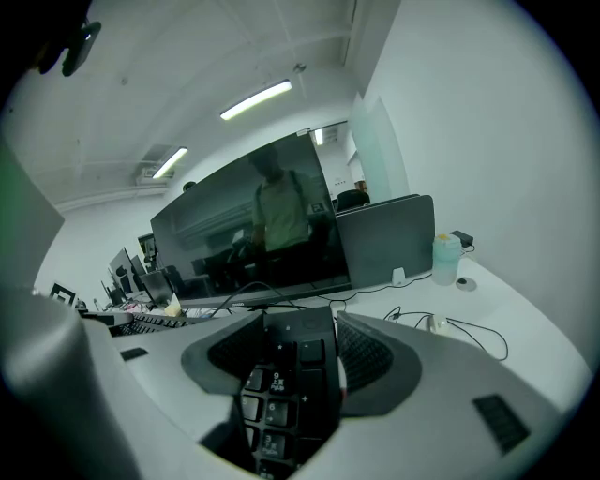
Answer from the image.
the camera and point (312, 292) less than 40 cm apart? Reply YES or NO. YES.
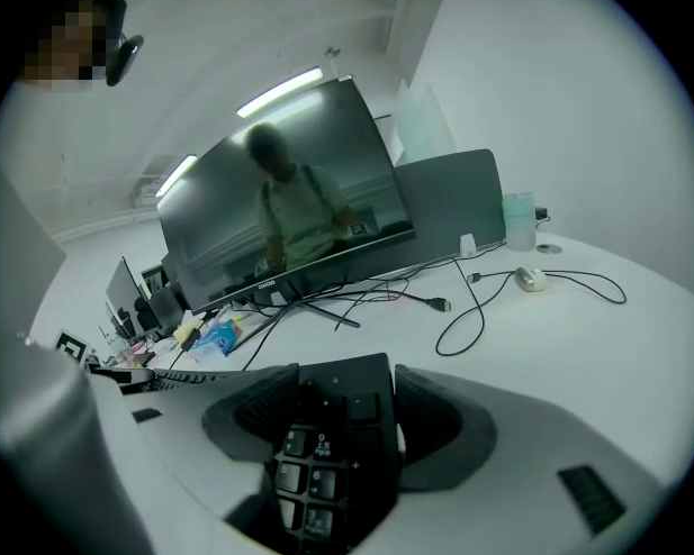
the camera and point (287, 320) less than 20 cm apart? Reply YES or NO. NO.
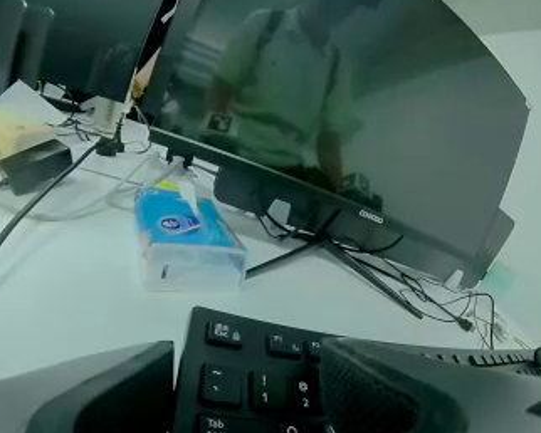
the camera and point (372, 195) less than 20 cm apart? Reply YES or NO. NO.
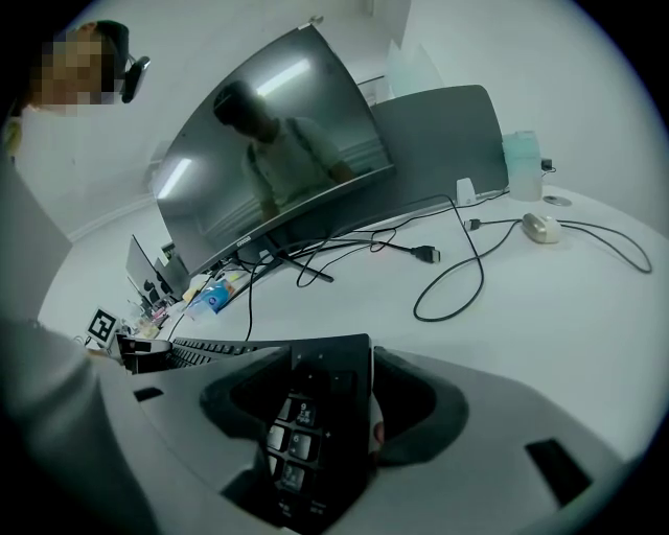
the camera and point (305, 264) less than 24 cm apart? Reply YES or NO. NO.
